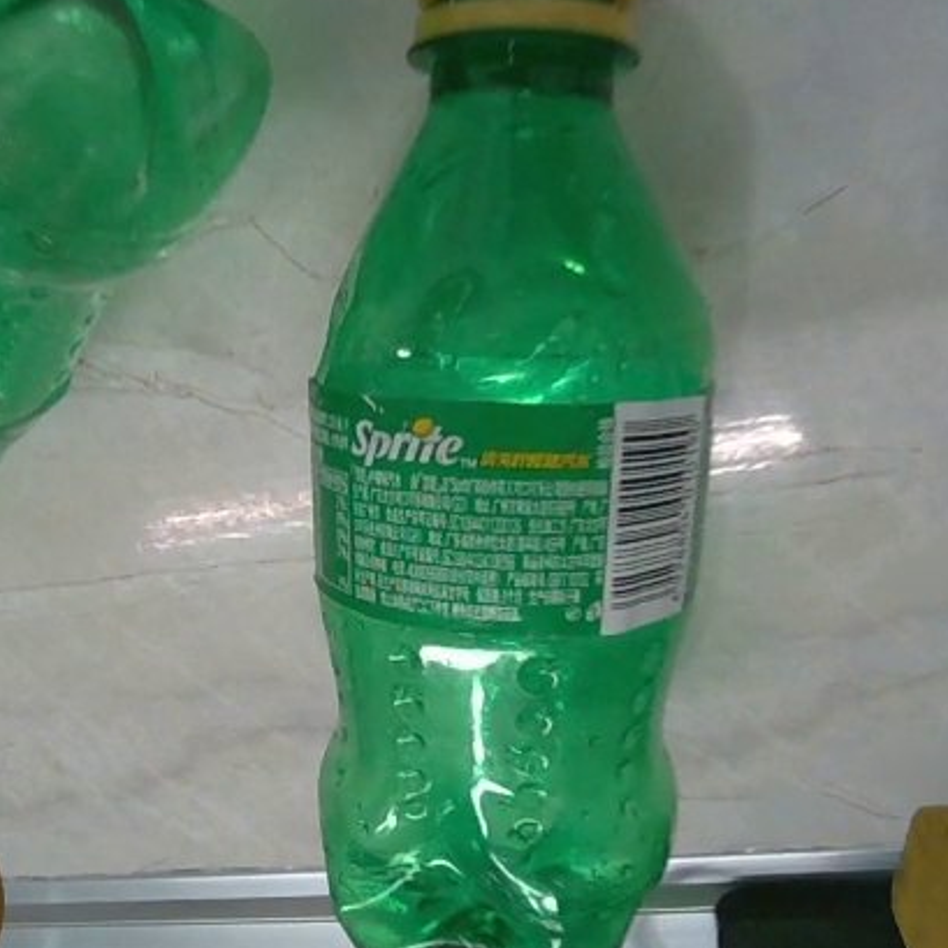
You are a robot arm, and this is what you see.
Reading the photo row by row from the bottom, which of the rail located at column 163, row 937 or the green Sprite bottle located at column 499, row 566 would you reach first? the rail
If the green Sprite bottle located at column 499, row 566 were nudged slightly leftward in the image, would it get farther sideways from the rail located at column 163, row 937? no
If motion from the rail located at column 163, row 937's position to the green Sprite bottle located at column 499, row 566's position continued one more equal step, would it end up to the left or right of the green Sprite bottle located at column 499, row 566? right
